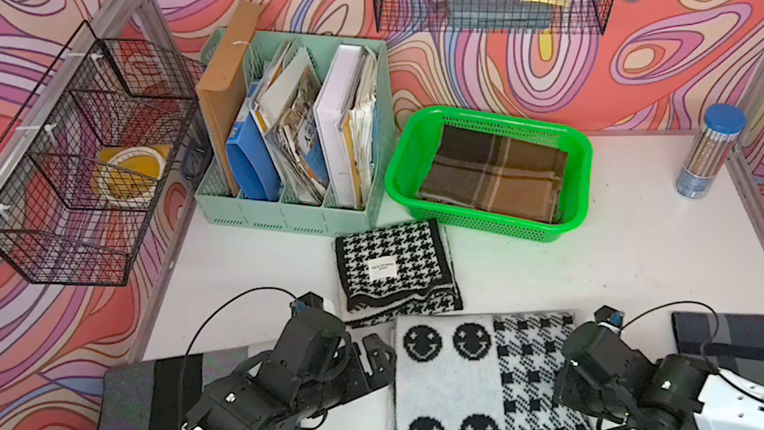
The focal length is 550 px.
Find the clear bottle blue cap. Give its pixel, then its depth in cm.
(724, 122), 98.1 cm
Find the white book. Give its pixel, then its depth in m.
(346, 103), 0.906 m
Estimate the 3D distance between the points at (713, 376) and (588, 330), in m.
0.14
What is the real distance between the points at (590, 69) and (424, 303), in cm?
59.4
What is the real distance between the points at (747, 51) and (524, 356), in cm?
76.4
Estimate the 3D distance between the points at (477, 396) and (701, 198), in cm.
62.0
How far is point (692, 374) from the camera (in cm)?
60.4
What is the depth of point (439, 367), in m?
0.85
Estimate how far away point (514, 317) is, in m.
0.91
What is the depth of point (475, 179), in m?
1.09
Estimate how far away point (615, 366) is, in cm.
63.3
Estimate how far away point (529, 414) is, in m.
0.81
